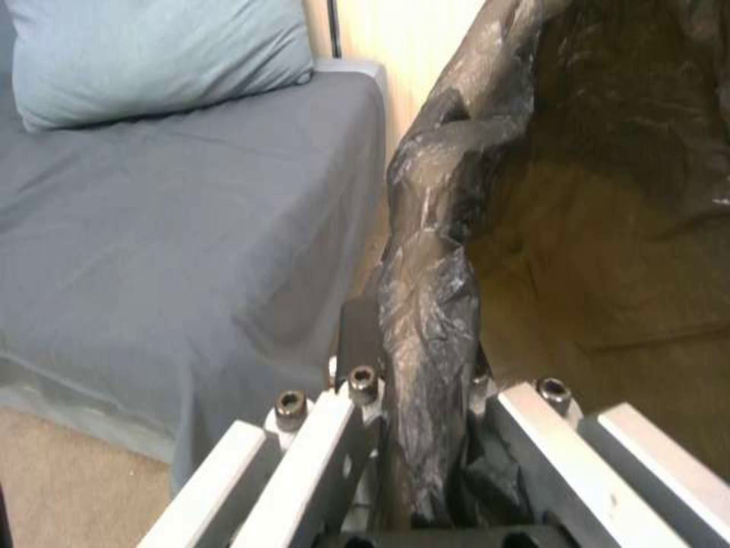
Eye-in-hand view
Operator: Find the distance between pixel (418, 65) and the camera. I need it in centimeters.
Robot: about 93.9 centimeters
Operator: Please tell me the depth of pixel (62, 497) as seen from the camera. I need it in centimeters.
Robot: about 62.4 centimeters
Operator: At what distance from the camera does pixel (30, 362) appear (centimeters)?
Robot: about 43.6 centimeters
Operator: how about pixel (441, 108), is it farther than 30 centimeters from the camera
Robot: no
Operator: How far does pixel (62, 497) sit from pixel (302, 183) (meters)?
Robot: about 0.569 meters
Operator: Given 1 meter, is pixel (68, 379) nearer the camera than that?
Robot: yes
